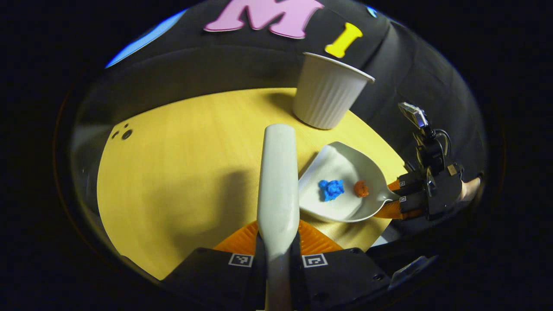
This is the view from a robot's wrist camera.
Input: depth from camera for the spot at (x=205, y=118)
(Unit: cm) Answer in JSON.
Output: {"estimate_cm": 33.1}
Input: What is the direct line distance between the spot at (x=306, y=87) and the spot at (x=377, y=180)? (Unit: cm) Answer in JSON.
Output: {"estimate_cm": 30.4}
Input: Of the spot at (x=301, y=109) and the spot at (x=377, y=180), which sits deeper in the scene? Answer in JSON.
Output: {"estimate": "spot at (x=301, y=109)"}
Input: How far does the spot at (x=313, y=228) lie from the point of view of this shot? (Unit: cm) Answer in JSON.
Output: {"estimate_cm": 11.0}
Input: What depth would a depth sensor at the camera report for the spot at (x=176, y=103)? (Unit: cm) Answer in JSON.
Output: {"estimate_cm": 35.8}
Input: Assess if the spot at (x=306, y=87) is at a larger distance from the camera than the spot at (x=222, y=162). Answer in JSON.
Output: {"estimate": true}
